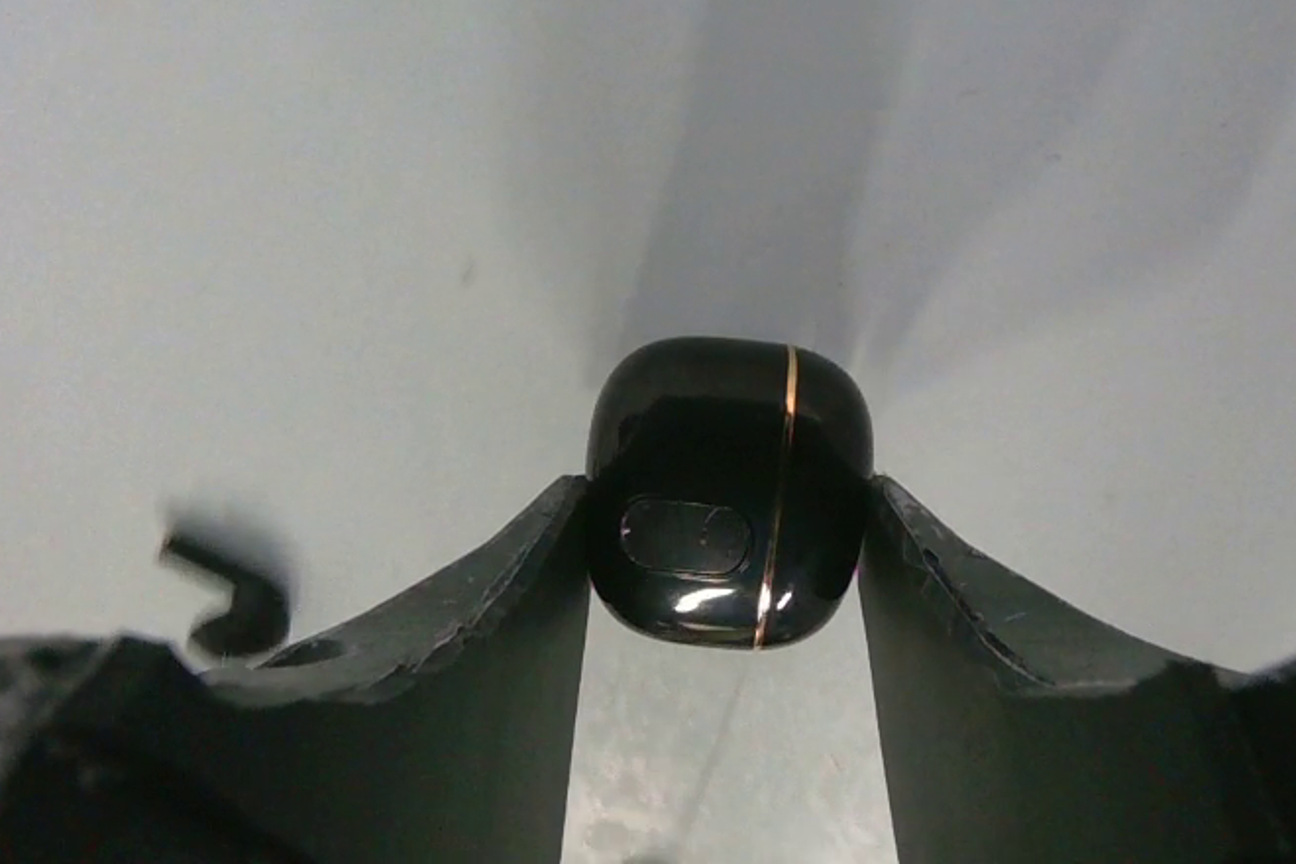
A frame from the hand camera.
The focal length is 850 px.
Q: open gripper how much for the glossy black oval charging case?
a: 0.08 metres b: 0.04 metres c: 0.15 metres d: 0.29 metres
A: b
